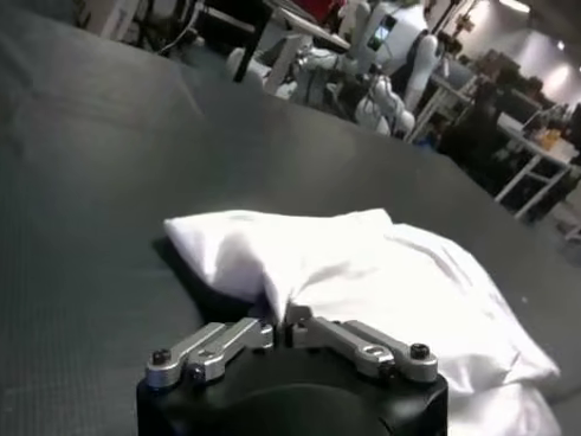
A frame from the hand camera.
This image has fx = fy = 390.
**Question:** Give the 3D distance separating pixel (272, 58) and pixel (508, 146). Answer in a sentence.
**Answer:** A straight line from pixel (272, 58) to pixel (508, 146) would be 2232 mm long.

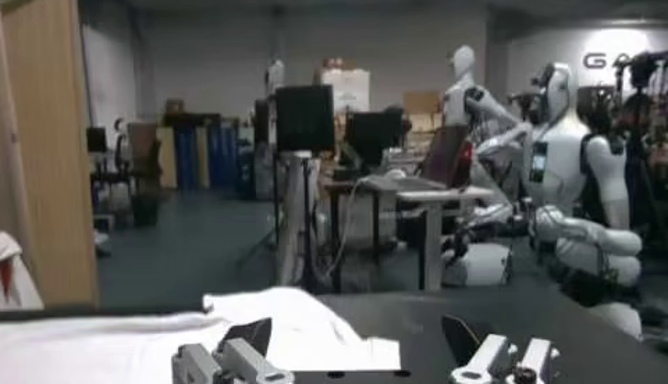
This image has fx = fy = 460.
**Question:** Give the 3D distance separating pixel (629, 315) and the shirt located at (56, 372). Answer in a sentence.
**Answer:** A straight line from pixel (629, 315) to the shirt located at (56, 372) would be 2067 mm long.

